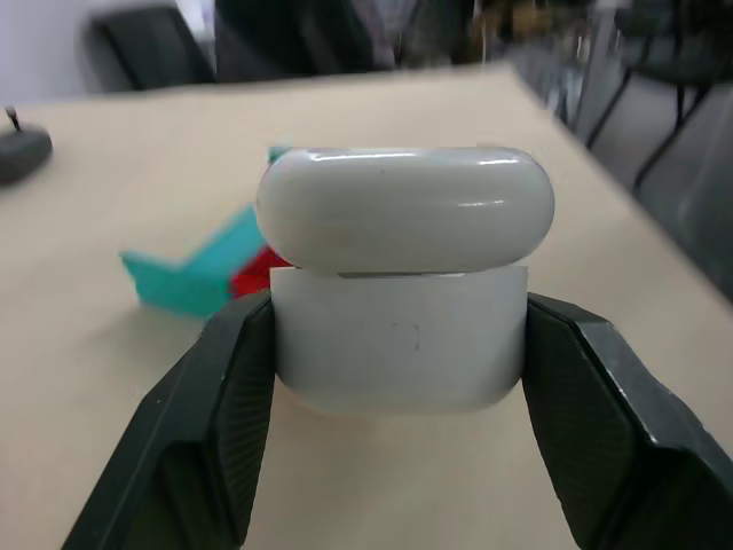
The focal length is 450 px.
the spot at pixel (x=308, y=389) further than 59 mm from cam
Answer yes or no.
yes
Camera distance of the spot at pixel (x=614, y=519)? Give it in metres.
approx. 0.06 m
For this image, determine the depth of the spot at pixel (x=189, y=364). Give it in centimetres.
approx. 7 cm
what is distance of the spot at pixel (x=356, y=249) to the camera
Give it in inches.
approx. 3 in
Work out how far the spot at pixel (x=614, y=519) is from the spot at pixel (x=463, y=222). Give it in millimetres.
approx. 49 mm
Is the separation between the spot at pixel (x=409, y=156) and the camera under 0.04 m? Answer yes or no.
no
